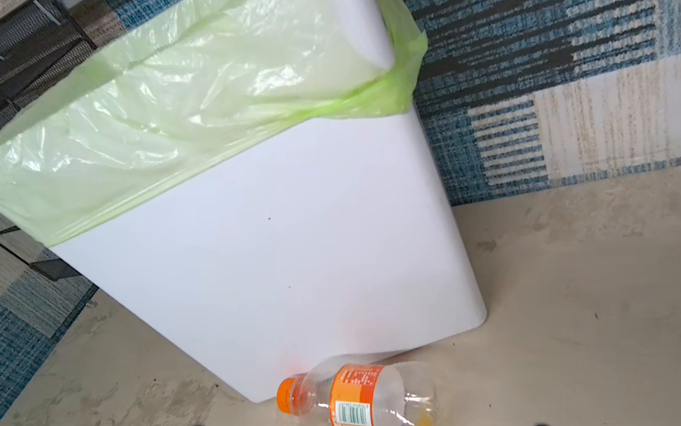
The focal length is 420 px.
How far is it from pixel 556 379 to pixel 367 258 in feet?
0.58

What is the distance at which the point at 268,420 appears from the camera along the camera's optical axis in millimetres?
438

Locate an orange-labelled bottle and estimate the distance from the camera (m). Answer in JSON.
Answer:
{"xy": [361, 405], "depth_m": 0.332}

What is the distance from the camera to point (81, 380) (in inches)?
25.51

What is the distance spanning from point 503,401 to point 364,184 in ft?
0.68

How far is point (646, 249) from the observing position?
1.190 feet

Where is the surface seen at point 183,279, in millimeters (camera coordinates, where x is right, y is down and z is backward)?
(-121, 49, -340)

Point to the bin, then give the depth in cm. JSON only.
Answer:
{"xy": [283, 260], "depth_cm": 32.8}

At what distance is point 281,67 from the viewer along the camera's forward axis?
22.7 cm

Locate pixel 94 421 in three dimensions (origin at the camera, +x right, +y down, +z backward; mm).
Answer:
(-315, 253, -570)

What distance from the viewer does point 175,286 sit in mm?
344

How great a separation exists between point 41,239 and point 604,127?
19.99 inches

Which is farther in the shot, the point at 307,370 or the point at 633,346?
the point at 307,370

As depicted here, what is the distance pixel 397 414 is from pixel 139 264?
22.7 centimetres

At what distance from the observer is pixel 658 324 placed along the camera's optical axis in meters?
0.32

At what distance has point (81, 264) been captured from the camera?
32.5 centimetres

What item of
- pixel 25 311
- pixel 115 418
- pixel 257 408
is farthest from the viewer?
pixel 25 311

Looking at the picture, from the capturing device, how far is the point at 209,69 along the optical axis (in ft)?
0.75

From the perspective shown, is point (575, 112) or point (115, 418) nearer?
point (575, 112)
